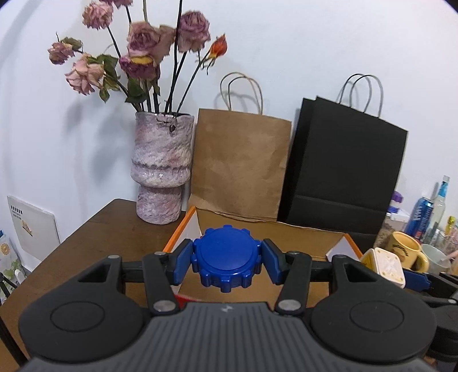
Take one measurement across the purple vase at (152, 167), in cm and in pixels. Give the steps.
True span ~ 12.7 cm
Edge pixels: (131, 166), (190, 171)
Span in the image = sqrt((190 - 131)**2 + (171 - 166)**2) = 59 px
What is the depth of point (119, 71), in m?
0.38
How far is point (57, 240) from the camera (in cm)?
66.0
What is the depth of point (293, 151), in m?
0.46
